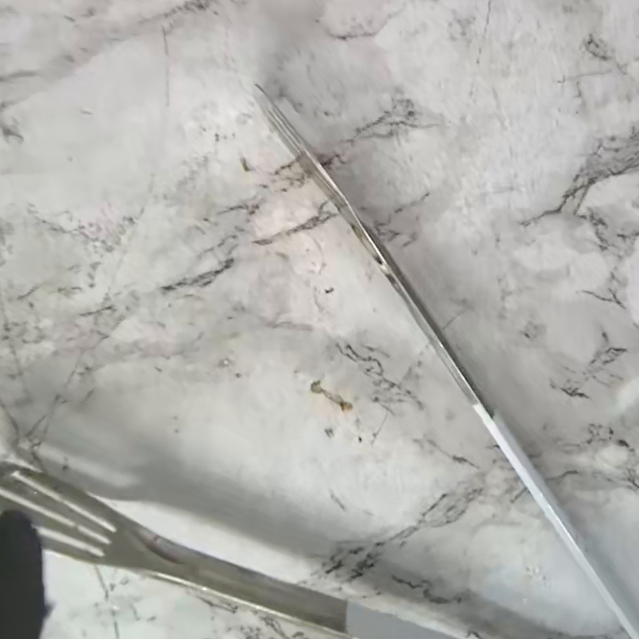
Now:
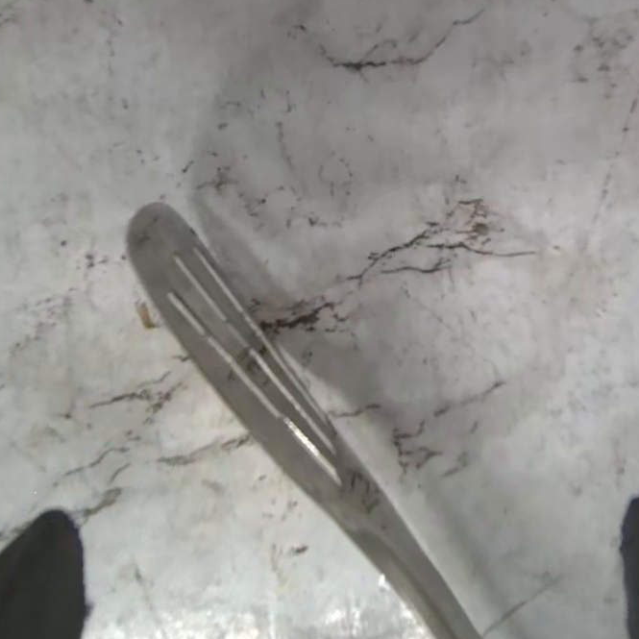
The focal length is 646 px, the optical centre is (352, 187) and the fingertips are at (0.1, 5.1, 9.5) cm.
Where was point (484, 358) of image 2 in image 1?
[419, 181]
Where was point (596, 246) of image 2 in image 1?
[469, 120]
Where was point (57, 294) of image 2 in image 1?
[200, 155]
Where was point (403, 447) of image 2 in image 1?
[380, 230]
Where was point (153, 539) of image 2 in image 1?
[250, 287]
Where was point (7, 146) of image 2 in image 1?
[177, 83]
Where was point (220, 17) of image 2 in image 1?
[278, 18]
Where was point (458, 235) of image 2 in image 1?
[400, 117]
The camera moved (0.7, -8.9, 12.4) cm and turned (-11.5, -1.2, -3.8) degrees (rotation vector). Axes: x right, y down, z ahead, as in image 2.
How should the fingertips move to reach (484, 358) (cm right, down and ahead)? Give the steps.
In image 1: (419, 181)
Lens distortion: small
Corrected for the turn = (419, 181) rotated by (11.5, 1.2, 3.8) degrees = (439, 54)
Shift in y = 54 − 358 = -304 px
Pixels from centre = 54 − 187 = -133 px
Depth = (focal length × move down − pixels from centre × move ahead) ÷ shift = (646 × (-8.9) − (-133) × 12.4) ÷ (-304) = (-5749.4 − (-1649.2)) ÷ (-304) = -4100.2 ÷ (-304) = 13.5 cm
Right of the camera ≈ 2.8 cm
Down from the camera ≈ 3.3 cm
Offset = (right, down, depth) − fingertips = (2.8, 3.3, 13.5) − (0.1, 5.1, 9.5) = (2.7, -1.8, 4.0) cm
Would the fingertips close on that exact spot? no
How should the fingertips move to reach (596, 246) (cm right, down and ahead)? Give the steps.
In image 1: (469, 120)
Lens distortion: small
Corrected for the turn = (469, 120) rotated by (11.5, 1.2, 3.8) degrees = (497, -7)
Shift in y = -7 − 246 = -253 px
Pixels from centre = -7 − 187 = -194 px
Depth = (focal length × move down − pixels from centre × move ahead) ÷ shift = (646 × (-8.9) − (-194) × 12.4) ÷ (-253) = (-5749.4 − (-2405.6)) ÷ (-253) = -3343.8 ÷ (-253) = 13.2 cm
Right of the camera = (x − centre x) × depth ÷ focal length = (596 − 352) × 13.2 ÷ 646 = 5.0 cm
Down from the camera = (y − centre y) × depth ÷ focal length = (246 − 187) × 13.2 ÷ 646 = 1.2 cm
Offset = (right, down, depth) − fingertips = (5.0, 1.2, 13.2) − (0.1, 5.1, 9.5) = (4.9, -3.9, 3.7) cm
Would the fingertips close on that exact spot? no
